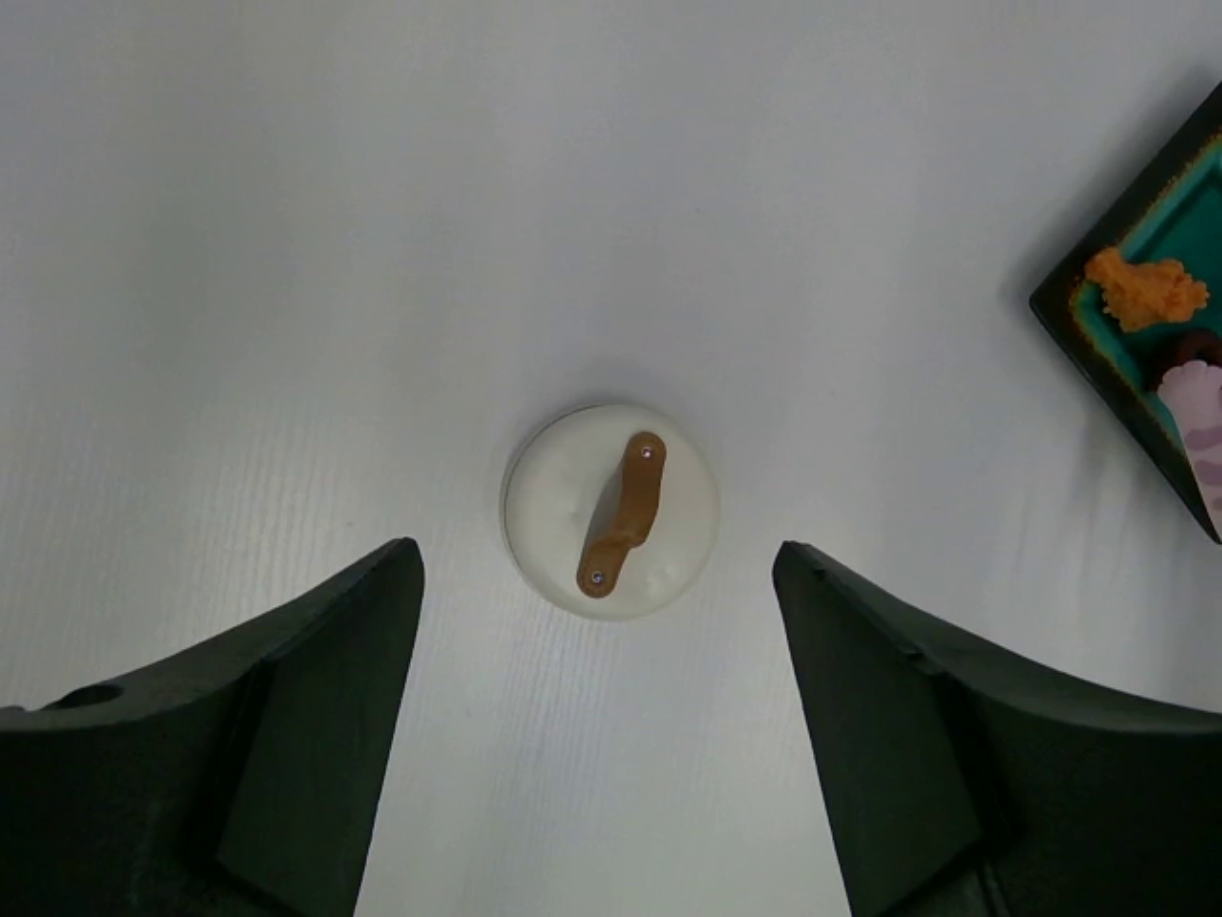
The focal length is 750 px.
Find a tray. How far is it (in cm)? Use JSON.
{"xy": [1169, 214], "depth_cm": 44.0}
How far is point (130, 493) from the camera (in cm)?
33.0
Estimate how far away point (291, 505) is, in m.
0.345
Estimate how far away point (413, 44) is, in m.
0.349
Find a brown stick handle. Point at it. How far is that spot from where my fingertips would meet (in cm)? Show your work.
Where the fingertips would meet: at (604, 562), depth ≈ 14.9 cm
Brown stick handle: at (604, 558), depth ≈ 34.9 cm
Forward = object depth − fingertip depth = 34.9 − 14.9 = 20.0 cm
Right of the fingertips ≈ -0.3 cm
Down from the fingertips ≈ 2.4 cm
Straight-line distance = √(forward² + right² + down²) = √(20.0² + (-0.3)² + 2.4²) = 20.1 cm
